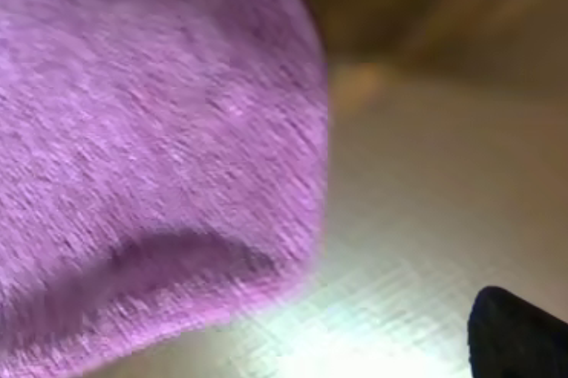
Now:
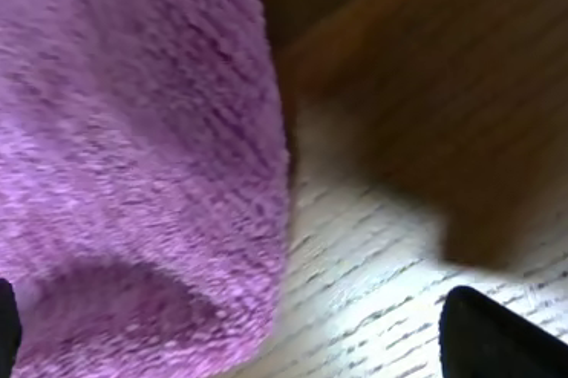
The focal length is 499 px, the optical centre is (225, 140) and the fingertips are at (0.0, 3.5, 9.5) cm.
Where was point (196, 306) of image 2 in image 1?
[257, 260]
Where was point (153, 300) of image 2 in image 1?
[220, 257]
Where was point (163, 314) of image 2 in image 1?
[230, 268]
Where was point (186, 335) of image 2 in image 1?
[251, 280]
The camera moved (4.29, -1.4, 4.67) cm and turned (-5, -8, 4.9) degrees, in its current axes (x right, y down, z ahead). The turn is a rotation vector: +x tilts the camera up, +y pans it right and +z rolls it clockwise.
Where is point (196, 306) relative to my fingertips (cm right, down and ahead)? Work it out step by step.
Same point in image 1: (257, 260)
Lens distortion: small
With the camera's turn undone = (257, 260) rotated by (5, 8, -4.9) degrees = (335, 211)
Shift in x = 335 - 196 = 139 px
Pixels from centre = 335 - 225 = 110 px
Depth = (focal length · move right - pixels from centre · move ahead) / shift = (499 · 4.29 - 110 · 4.67) / 139 = (2140.71 - 513.7) / 139 = 1627.01 / 139 = 11.7 cm
Right of the camera = (x - centre x) · depth / focal length = (196 - 225) · 11.7 / 499 = -0.7 cm
Down from the camera = (y - centre y) · depth / focal length = (306 - 140) · 11.7 / 499 = 3.9 cm
From the fingertips = (right, down, depth) - fingertips = (-0.7, 3.9, 11.7) - (0.0, 3.5, 9.5) = (-0.7, 0.4, 2.2) cm
Between the fingers? no
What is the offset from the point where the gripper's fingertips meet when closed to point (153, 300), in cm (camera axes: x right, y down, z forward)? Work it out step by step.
Same point in image 1: (220, 257)
Lens distortion: small
With the camera's turn undone = (220, 257) rotated by (5, 8, -4.9) degrees = (298, 210)
Shift in x = 298 - 153 = 145 px
Pixels from centre = 298 - 225 = 73 px
Depth = (focal length · move right - pixels from centre · move ahead) / shift = (499 · 4.29 - 73 · 4.67) / 145 = (2140.71 - 340.91) / 145 = 1799.8 / 145 = 12.4 cm
Right of the camera = (x - centre x) · depth / focal length = (153 - 225) · 12.4 / 499 = -1.8 cm
Down from the camera = (y - centre y) · depth / focal length = (300 - 140) · 12.4 / 499 = 4.0 cm
From the fingertips = (right, down, depth) - fingertips = (-1.8, 4.0, 12.4) - (0.0, 3.5, 9.5) = (-1.8, 0.5, 2.9) cm
Between the fingers? no
